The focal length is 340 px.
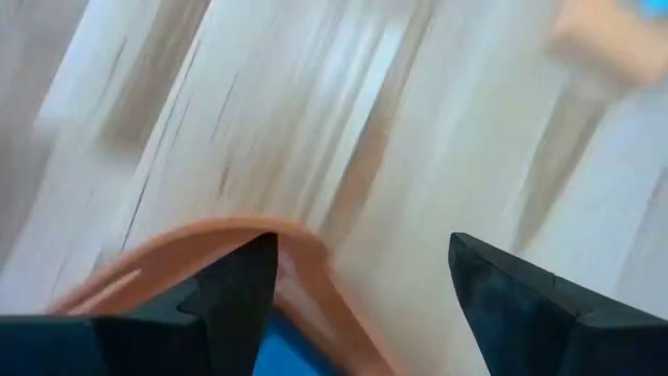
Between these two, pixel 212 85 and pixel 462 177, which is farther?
pixel 462 177

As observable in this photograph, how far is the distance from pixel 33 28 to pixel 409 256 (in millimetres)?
195

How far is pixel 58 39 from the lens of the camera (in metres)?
0.141

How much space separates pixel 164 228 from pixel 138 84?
6.5 centimetres

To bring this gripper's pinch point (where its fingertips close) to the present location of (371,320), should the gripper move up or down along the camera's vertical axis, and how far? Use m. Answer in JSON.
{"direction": "down", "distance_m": 0.047}

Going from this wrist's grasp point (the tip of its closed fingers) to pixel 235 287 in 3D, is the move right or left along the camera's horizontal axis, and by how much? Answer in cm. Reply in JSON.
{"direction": "left", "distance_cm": 3.1}

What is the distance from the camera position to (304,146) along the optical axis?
0.529 ft

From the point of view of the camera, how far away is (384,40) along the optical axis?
16.4cm

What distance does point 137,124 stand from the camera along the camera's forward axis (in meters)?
0.148

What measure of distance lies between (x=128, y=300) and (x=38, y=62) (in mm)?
108

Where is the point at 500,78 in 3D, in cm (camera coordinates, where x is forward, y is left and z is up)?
(17.6, -8.6, 5.9)

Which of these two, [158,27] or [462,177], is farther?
[462,177]

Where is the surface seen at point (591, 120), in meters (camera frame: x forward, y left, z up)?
(0.187, -0.143, 0.039)

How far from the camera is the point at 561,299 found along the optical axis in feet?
0.213

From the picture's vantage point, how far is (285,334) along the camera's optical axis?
165mm

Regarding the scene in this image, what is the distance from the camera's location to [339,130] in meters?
0.164

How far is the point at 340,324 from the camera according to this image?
170 mm

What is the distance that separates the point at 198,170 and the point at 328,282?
0.266 ft

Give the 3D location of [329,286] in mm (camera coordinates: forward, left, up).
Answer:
(168, 3, -47)

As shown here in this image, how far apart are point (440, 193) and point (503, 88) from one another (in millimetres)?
65

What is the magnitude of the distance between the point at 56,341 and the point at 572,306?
78mm

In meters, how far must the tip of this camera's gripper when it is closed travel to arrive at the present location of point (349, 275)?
0.064

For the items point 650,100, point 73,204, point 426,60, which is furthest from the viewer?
point 650,100

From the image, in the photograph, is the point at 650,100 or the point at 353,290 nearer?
the point at 353,290

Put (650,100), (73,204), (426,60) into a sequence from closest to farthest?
(73,204) < (426,60) < (650,100)

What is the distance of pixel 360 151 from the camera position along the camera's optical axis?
166mm

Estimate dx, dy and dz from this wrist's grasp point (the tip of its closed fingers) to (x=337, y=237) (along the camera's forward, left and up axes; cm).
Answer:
(5.7, 0.9, -0.4)
